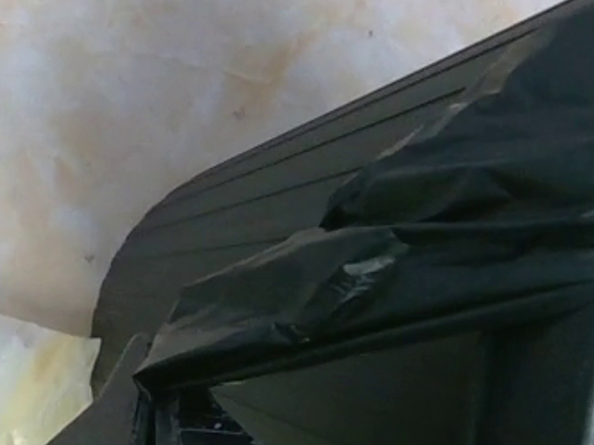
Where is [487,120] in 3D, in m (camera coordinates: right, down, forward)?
(0.024, -0.013, 0.109)

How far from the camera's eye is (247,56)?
0.376 metres

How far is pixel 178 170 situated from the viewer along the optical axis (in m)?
0.355

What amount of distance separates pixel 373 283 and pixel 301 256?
0.013 metres

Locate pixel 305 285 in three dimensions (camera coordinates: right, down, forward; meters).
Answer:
(0.001, 0.009, 0.108)

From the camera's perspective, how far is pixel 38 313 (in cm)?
31.9

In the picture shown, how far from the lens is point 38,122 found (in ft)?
1.058

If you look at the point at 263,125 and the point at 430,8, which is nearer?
the point at 263,125

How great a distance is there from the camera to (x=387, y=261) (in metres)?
0.106

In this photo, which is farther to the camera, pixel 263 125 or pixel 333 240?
pixel 263 125

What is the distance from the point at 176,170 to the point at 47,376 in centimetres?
11.9

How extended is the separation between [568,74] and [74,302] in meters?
0.261

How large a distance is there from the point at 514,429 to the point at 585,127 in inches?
1.51

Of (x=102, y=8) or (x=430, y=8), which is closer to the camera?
(x=102, y=8)

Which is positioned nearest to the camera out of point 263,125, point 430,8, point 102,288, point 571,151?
point 571,151

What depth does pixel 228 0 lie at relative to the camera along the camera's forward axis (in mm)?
372

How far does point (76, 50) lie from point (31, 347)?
0.439 feet

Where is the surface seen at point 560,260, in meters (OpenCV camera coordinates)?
(0.031, 0.005, 0.101)

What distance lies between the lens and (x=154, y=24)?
352 millimetres

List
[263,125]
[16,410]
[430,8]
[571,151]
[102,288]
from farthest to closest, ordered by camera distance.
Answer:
[430,8] → [263,125] → [102,288] → [16,410] → [571,151]

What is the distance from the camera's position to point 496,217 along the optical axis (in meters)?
0.104

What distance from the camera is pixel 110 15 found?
0.341m

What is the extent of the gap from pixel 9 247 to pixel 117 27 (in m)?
0.110
